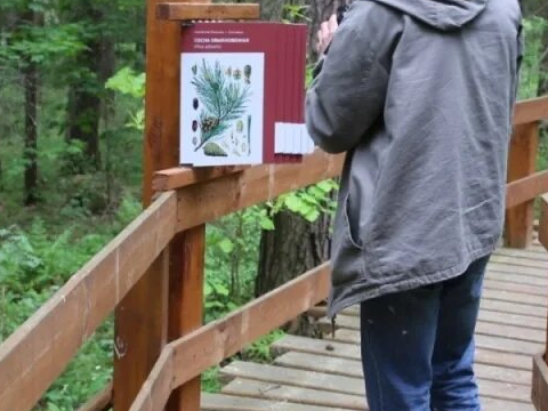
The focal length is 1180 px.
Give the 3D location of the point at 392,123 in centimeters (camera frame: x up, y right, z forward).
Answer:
(22, 31, 309)

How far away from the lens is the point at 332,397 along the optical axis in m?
5.84

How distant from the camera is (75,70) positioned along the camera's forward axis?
55.0 feet

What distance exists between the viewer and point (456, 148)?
3110 mm

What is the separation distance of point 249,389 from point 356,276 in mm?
2872

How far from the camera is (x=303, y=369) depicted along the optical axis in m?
6.32

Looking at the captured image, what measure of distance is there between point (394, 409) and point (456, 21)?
108 centimetres

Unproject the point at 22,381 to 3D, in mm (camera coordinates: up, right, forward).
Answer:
(-346, -495, 2337)

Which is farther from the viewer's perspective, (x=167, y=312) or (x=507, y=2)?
(x=167, y=312)

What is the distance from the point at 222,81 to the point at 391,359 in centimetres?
137

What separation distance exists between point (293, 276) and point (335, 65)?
4.72m

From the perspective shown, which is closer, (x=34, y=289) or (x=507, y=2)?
(x=507, y=2)

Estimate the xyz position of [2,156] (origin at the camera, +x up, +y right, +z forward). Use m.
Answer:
(0.89, -4.94, 21.48)

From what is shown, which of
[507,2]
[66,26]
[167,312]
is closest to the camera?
[507,2]

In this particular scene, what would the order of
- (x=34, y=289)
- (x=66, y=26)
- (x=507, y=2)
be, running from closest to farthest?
(x=507, y=2) → (x=34, y=289) → (x=66, y=26)

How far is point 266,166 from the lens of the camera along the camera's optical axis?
482 centimetres

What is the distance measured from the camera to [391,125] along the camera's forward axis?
3.09m

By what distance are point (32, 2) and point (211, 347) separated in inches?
448

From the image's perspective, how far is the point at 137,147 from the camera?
20.0 metres

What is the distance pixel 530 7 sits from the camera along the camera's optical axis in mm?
25654

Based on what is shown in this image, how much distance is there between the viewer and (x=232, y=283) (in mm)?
8766

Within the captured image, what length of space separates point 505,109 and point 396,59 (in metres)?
0.38
